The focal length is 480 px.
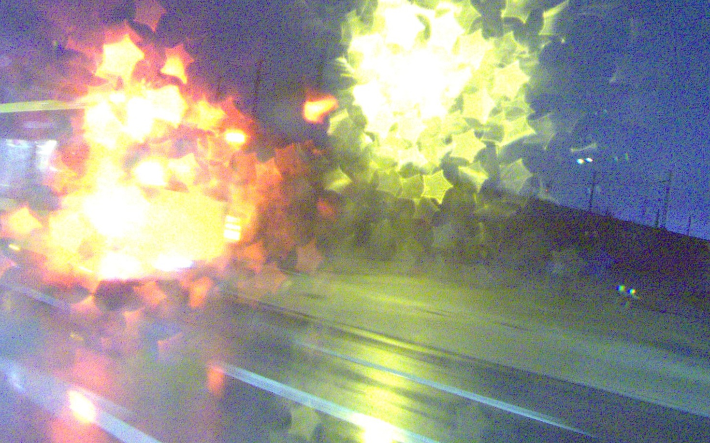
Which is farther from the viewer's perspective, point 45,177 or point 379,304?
point 379,304

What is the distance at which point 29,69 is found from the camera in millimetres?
24941

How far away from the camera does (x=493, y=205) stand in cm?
4614

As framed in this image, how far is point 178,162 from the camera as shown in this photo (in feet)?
22.7

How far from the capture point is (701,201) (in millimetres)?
24025

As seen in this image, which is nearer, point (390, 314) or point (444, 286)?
point (390, 314)

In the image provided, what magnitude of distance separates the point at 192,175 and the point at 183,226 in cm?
77

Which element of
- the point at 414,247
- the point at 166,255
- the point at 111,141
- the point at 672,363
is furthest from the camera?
the point at 414,247

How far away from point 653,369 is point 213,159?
755 centimetres

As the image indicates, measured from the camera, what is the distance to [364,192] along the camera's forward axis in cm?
3010

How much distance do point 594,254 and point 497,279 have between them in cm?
3339

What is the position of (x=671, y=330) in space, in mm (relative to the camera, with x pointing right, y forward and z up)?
(8223, 13053, -2746)

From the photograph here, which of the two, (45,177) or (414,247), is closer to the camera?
(45,177)

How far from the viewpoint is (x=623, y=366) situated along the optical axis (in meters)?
7.65

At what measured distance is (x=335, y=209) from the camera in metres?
26.9

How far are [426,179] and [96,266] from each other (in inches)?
1501

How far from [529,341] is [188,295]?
5.94 m

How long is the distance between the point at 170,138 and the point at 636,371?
7690 millimetres

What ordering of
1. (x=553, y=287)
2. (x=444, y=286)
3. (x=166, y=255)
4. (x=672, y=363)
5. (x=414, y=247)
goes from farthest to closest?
(x=414, y=247)
(x=553, y=287)
(x=444, y=286)
(x=672, y=363)
(x=166, y=255)

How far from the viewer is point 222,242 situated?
7.86 m

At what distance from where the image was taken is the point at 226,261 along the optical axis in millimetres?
7976

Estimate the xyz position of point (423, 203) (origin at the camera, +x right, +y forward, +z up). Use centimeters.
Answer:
(535, 3829, 138)

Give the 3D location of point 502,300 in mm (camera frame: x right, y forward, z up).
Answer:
(4217, 14018, -2194)
